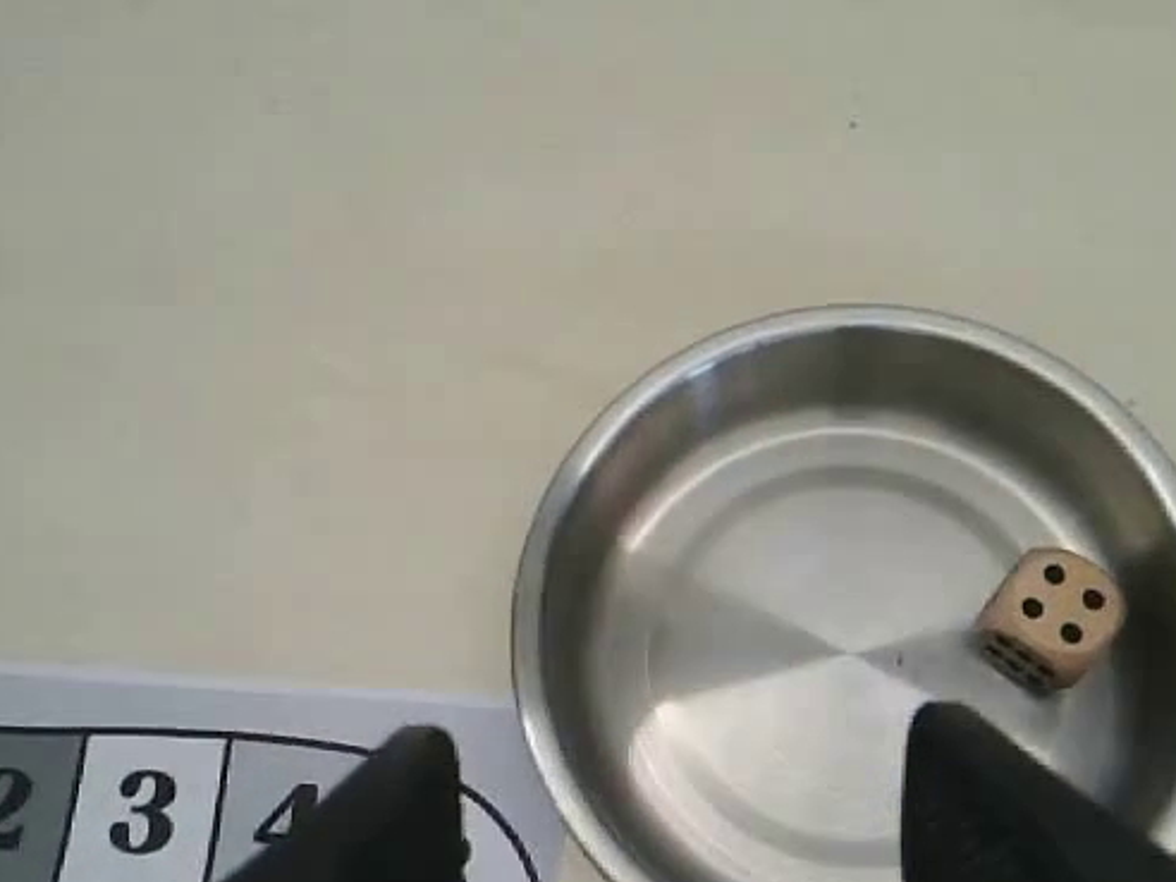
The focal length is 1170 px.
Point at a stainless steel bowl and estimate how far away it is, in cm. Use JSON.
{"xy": [770, 543], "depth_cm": 35.3}
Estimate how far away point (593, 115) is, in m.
0.42
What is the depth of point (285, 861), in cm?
8.7
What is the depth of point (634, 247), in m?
0.40
